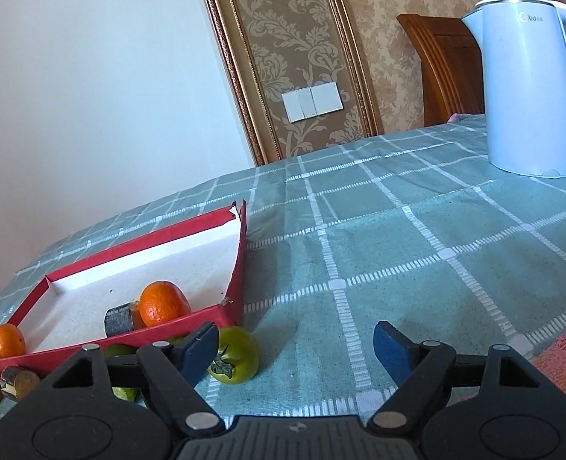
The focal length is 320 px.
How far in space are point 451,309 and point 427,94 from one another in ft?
3.323

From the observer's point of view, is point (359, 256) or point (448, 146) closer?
point (359, 256)

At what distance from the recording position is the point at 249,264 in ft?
0.988

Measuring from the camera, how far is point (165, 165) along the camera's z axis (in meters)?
0.901

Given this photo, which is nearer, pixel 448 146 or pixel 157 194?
pixel 448 146

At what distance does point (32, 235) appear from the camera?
82.2cm

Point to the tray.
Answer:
[129, 337]

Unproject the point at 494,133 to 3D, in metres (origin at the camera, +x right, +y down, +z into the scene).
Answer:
(0.271, -0.131, 0.335)

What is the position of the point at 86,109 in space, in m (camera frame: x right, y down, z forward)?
(-0.585, -0.366, 0.778)

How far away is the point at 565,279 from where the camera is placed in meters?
0.153

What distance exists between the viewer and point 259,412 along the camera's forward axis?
5.88 inches

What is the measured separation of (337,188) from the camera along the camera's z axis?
1.385ft

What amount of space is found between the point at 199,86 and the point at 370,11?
62.3 cm

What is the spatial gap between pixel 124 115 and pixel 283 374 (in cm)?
90.5

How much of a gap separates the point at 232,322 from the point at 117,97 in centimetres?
87.8

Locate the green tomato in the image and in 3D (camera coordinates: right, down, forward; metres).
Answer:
[233, 354], at (-0.027, 0.066, 0.161)

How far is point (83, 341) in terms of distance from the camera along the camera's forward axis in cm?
25.3

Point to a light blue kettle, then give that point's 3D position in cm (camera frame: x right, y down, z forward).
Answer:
(532, 89), at (28.4, -17.0, 26.0)

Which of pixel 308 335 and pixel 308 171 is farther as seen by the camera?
pixel 308 171

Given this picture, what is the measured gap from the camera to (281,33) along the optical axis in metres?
0.791
